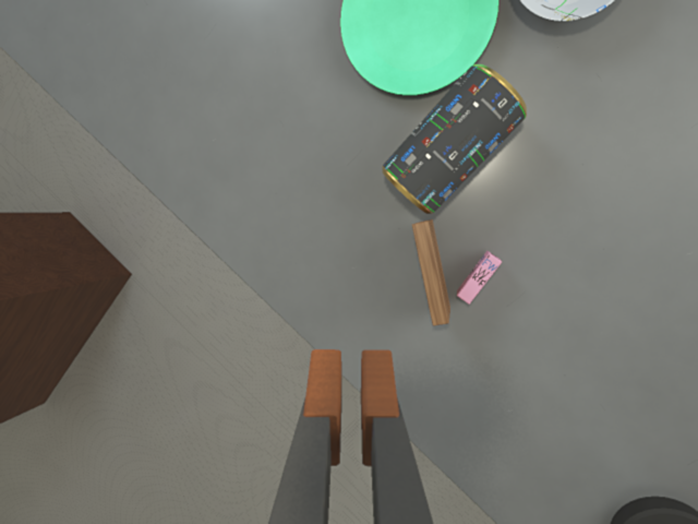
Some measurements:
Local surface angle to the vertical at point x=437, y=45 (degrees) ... 90°
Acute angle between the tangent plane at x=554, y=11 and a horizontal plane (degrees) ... 50°
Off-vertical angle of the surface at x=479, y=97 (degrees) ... 82°
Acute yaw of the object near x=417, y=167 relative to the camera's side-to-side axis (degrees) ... 47°
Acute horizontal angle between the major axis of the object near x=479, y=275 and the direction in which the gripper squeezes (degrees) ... 56°
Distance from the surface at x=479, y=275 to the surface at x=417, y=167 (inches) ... 5 inches
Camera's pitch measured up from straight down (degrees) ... 17°
